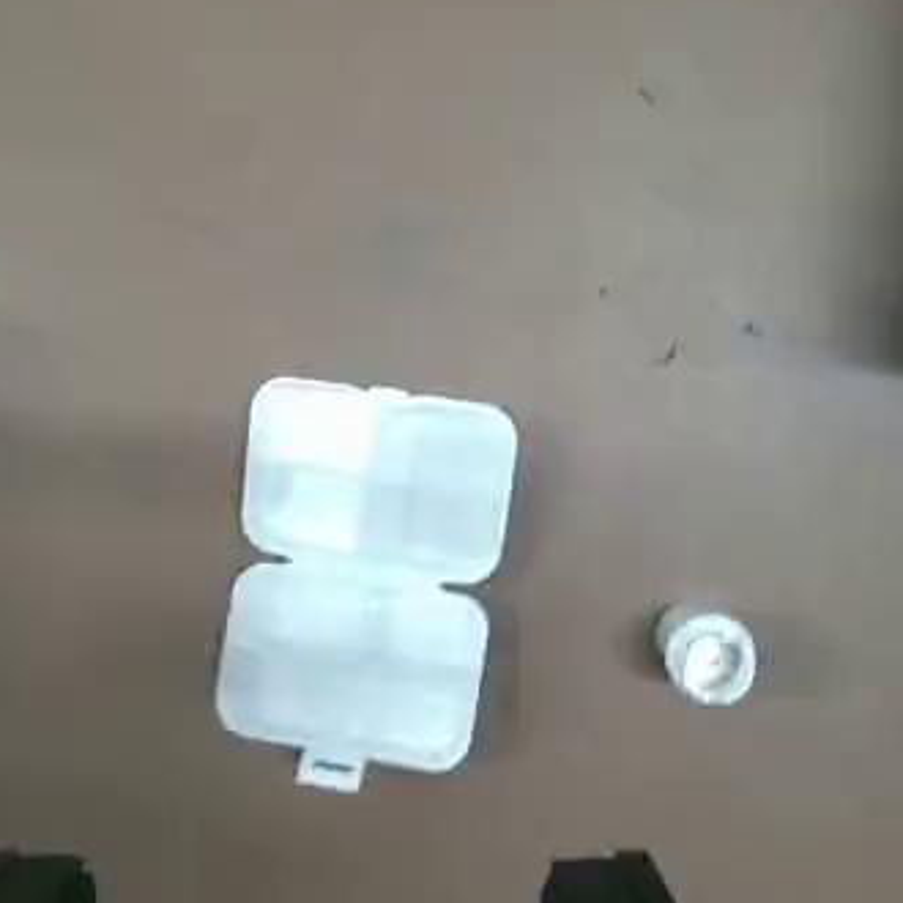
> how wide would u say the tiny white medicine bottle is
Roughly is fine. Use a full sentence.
From the image, the width of the tiny white medicine bottle is estimated at 4 centimetres.
